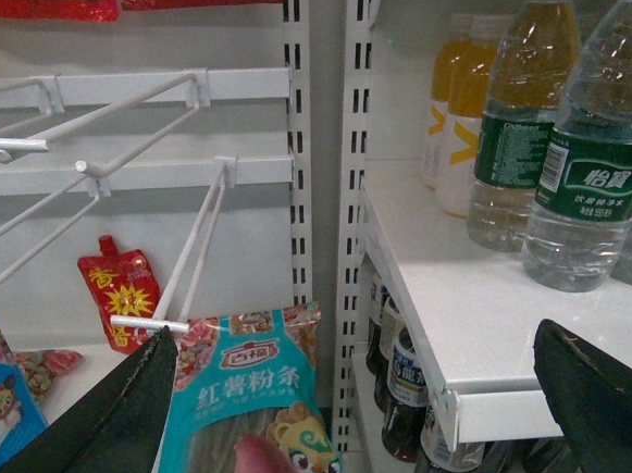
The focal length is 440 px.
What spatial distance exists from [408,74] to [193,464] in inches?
19.19

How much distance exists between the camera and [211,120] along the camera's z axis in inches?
19.80

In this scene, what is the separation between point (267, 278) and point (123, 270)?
19.3 centimetres

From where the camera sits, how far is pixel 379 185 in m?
0.537

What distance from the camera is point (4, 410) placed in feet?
1.249

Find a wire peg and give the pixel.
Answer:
(184, 258)

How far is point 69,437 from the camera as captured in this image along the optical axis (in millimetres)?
66

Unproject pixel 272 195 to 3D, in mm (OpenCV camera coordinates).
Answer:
(-56, -52, 565)

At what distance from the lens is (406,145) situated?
1.793 ft

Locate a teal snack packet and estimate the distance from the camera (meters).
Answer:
(250, 415), 0.466 meters

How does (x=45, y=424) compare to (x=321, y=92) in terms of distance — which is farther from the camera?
(x=321, y=92)

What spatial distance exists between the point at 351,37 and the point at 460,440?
418 millimetres

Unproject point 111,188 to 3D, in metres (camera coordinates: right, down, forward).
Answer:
(-0.238, -0.055, 0.507)

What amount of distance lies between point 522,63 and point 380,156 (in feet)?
0.785

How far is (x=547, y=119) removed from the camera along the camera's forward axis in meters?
0.331

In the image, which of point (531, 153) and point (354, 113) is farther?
point (354, 113)

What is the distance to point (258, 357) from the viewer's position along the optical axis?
549mm

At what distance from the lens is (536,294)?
33.5cm

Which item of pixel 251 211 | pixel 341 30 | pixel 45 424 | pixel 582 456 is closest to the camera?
pixel 582 456
